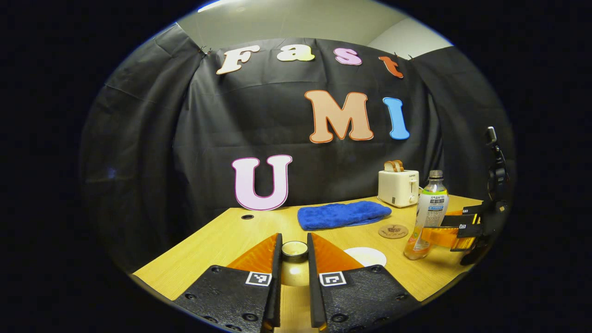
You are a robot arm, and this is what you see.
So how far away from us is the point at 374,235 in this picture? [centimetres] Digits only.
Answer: 31.1
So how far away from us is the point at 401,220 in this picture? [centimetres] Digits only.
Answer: 35.1
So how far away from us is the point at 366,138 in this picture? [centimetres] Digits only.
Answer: 70.2
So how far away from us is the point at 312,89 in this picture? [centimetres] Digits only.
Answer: 70.0
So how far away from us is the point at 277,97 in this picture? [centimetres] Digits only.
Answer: 68.7
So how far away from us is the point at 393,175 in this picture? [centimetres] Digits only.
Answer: 51.1
